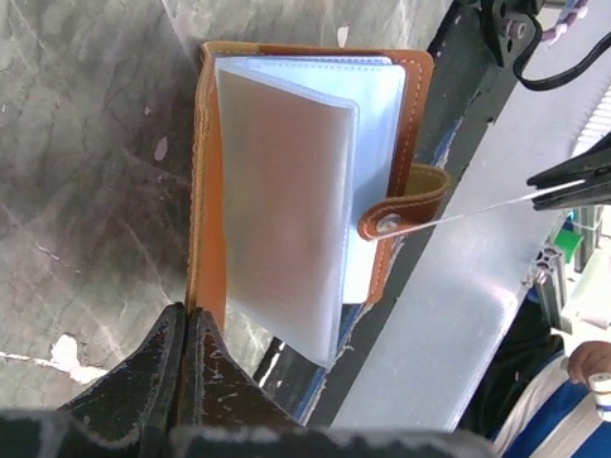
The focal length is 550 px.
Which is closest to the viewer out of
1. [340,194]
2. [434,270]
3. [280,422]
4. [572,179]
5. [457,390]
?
[280,422]

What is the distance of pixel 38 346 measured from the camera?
0.171 meters

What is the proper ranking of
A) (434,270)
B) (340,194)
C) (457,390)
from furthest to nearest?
(457,390) → (434,270) → (340,194)

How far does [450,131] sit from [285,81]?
231 millimetres

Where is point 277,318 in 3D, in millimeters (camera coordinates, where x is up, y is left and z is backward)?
(-33, 11, -199)

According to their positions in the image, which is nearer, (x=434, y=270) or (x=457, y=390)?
(x=434, y=270)

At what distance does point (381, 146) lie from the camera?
0.196 meters

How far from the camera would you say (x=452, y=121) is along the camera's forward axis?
14.63 inches

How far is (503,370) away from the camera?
109.7 centimetres

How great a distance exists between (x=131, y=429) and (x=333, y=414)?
344 mm

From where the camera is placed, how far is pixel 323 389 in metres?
0.360

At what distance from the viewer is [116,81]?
163 millimetres

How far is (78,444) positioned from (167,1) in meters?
0.161

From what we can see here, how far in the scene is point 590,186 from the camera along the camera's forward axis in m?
0.190

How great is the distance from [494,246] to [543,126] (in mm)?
119

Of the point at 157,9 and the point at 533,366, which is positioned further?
the point at 533,366

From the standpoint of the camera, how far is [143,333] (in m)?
0.211

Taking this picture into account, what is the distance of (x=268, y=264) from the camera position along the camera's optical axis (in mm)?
190

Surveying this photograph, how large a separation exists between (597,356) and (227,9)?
44.04 inches

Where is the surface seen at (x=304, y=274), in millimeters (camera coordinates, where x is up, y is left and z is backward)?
(-15, 1, -183)

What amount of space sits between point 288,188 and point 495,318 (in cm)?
59.1

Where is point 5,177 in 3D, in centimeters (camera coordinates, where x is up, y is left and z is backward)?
(1.5, 8.4, -14.3)

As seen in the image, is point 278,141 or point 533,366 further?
point 533,366
